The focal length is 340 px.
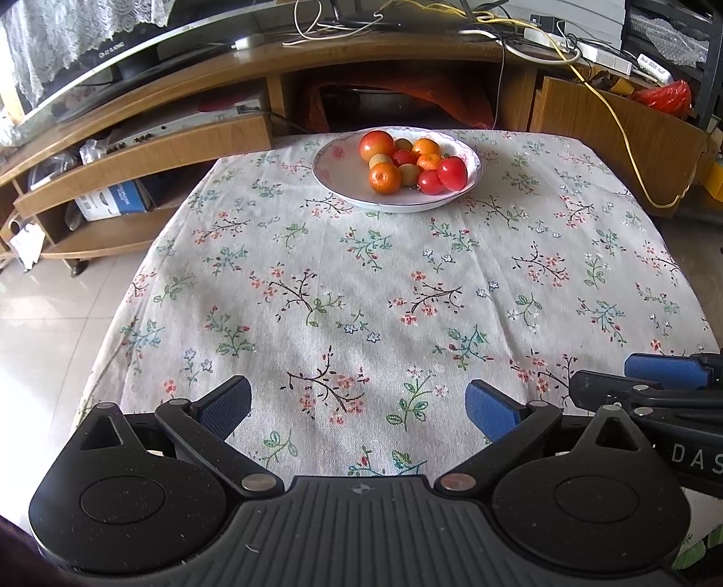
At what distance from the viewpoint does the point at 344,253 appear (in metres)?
0.30

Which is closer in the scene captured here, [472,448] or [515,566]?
[515,566]

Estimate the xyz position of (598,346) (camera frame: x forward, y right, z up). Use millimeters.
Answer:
(217, 187, -32)

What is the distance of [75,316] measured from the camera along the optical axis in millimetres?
630

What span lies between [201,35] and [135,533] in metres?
0.95

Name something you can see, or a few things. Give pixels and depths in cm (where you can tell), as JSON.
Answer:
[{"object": "wooden TV cabinet", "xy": [407, 59]}, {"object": "white floral bowl", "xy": [335, 167], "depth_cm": 36.4}, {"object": "television", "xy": [91, 55]}, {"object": "floral cloth", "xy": [384, 280], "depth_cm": 27.9}]

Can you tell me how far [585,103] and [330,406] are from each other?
21.97 inches

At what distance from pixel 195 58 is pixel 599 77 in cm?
73.3

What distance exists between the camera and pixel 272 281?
28.1cm

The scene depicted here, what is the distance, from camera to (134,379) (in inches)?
8.59

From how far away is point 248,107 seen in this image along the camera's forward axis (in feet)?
1.42

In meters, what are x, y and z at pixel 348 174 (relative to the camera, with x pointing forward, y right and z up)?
(0.362, -0.014, 0.147)

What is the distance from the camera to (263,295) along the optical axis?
273mm

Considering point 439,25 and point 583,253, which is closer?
point 583,253

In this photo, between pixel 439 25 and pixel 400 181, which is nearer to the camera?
pixel 400 181

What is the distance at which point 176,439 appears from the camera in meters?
0.07

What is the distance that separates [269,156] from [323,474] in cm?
40.8

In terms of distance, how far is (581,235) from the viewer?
293mm
